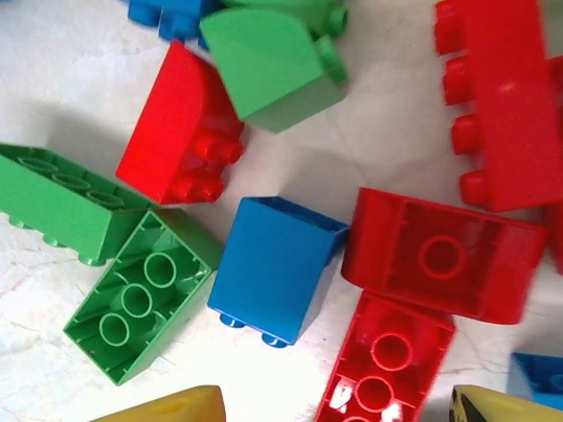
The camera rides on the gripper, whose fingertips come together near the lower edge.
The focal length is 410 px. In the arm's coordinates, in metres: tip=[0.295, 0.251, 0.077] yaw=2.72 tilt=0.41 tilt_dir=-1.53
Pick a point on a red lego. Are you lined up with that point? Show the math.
Red lego: at (184, 141)
Going straight down, the gripper lands at: (363, 341)
Gap right in the image: about -0.054 m
Gap up in the image: about 0.067 m
Image right, in the arm's axes = (cos(yaw), sin(yaw)) = (cos(2.72), sin(2.72)) = (-0.912, 0.409)
Image up, in the arm's axes = (-sin(yaw), cos(yaw)) = (-0.409, -0.912)
Move = gap right * image right + gap up * image up = -0.054 * (-0.912, 0.409) + 0.067 * (-0.409, -0.912) = (0.022, -0.083) m
New position = tip + move = (0.295, 0.251) + (0.022, -0.083) = (0.317, 0.168) m
Distance to move = sqrt(0.022^2 + (-0.083)^2) = 0.086 m
Lined up (within 0.02 m)? 0.086 >= 0.02, so no
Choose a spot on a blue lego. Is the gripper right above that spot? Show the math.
Blue lego: at (275, 274)
Going straight down, the gripper lands at: (363, 341)
Gap right in the image: about -0.025 m
Gap up in the image: about 0.025 m
Image right, in the arm's axes = (cos(yaw), sin(yaw)) = (cos(2.72), sin(2.72)) = (-0.912, 0.409)
Image up, in the arm's axes = (-sin(yaw), cos(yaw)) = (-0.409, -0.912)
Move = gap right * image right + gap up * image up = -0.025 * (-0.912, 0.409) + 0.025 * (-0.409, -0.912) = (0.013, -0.033) m
New position = tip + move = (0.295, 0.251) + (0.013, -0.033) = (0.308, 0.218) m
Distance to move = sqrt(0.013^2 + (-0.033)^2) = 0.035 m
Lined up (within 0.02 m)? 0.035 >= 0.02, so no
